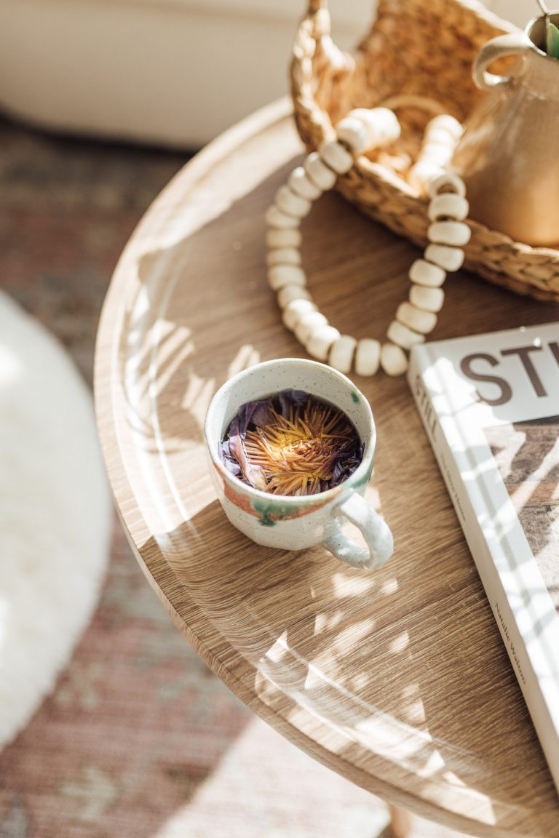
**Question:** i wonder if the ceramic speckled mug is wider than 2 in
**Answer:** yes

**Question:** To pick up the dried flower blossom, how wide is it across? Give it in inches. Tell me briefly.
**Answer:** Close to 2.9 in.

**Question:** Let me know the depth of the wooden bead garland. Give it in inches. Tell me briefly.
**Answer:** About 27.0 in.

**Question:** Width across the pitcher handle at [496, 53], please. Give it in inches. Tell me briefly.
**Answer:** 0.9 in, roughly.

**Question:** teleop here, will the wooden bead garland fit between the pads at 4 in open?
**Answer:** no

**Question:** Hey, how wide's the white wooden bead at [378, 125]? Give it in inches. Tell me briefly.
**Answer:** Somewhere near 1.0 in.

**Question:** Seen from the camera, which is farther off, the pitcher handle at [496, 53] or the ceramic speckled mug? Tell me briefly.
**Answer:** It's the pitcher handle.

